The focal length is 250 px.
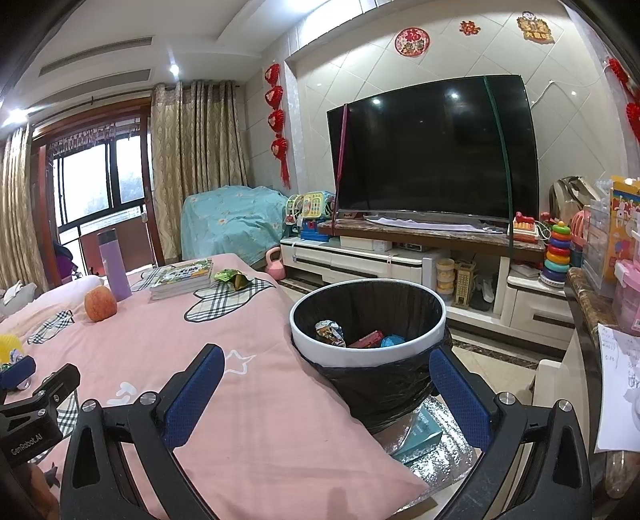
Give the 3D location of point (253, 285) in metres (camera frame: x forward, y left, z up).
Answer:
(0.495, 0.149, -0.021)

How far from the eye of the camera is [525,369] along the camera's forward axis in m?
0.680

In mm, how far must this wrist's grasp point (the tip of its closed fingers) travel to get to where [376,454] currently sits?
115

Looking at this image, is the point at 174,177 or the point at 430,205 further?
the point at 174,177

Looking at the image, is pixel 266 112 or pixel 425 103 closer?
pixel 425 103

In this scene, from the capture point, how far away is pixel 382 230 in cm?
120.5

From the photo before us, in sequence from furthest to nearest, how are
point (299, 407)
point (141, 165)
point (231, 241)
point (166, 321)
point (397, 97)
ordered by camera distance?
point (141, 165) → point (231, 241) → point (397, 97) → point (166, 321) → point (299, 407)

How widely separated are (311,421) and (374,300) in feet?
0.830

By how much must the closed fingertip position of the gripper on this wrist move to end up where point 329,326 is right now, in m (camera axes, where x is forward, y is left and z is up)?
(0.225, -0.005, -0.038)

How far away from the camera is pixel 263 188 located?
2254mm

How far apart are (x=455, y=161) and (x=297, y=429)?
1.215m

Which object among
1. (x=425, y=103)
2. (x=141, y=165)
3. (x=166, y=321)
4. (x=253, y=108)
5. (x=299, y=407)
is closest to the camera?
(x=299, y=407)

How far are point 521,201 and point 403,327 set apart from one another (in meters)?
0.884

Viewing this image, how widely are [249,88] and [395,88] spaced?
1960 millimetres

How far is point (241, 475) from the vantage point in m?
0.132

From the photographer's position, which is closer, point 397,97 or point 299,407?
point 299,407

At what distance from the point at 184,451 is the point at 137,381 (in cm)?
14.6

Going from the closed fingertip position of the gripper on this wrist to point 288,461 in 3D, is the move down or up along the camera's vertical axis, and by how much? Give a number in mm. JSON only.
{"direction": "down", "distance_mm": 106}

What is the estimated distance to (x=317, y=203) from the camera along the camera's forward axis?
1.674 m

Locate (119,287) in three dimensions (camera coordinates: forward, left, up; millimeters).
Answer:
(494, 556, -34)

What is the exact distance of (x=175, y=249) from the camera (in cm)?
225.0

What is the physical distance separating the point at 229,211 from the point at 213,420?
196.8 centimetres

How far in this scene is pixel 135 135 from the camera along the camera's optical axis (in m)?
2.441

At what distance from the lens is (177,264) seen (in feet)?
2.417

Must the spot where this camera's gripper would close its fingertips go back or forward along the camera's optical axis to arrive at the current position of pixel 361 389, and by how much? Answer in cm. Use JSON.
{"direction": "forward", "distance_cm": 9.7}

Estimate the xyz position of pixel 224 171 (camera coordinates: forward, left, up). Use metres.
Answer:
(2.448, 1.143, 1.169)

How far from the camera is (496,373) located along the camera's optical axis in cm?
72.0
